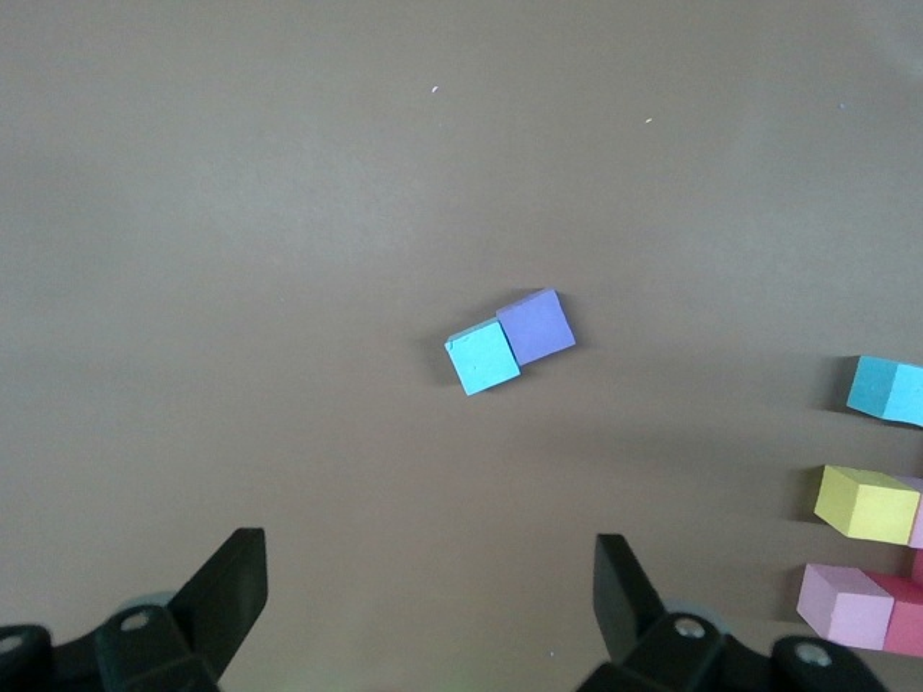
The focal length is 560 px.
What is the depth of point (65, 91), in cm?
60.5
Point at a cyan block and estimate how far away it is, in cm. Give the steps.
Position in the image: (479, 349)
Edges: (470, 329), (494, 384)
Apparent size = sqrt((494 - 470)**2 + (384 - 329)**2) = 60 px
Physical size ~ 6.1 cm
Depth = focal length * physical size / apparent size = 560 * 6.1 / 60 = 56.9 cm
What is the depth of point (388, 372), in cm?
63.4
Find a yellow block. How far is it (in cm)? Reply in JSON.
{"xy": [870, 505], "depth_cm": 57.4}
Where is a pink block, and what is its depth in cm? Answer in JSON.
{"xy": [847, 609], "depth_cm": 59.1}
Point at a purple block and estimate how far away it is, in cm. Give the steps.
Position in the image: (534, 323)
Edges: (524, 299), (546, 355)
Apparent size = sqrt((546 - 524)**2 + (355 - 299)**2) = 60 px
Physical size ~ 6.1 cm
Depth = focal length * physical size / apparent size = 560 * 6.1 / 60 = 56.9 cm
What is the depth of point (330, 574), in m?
0.673
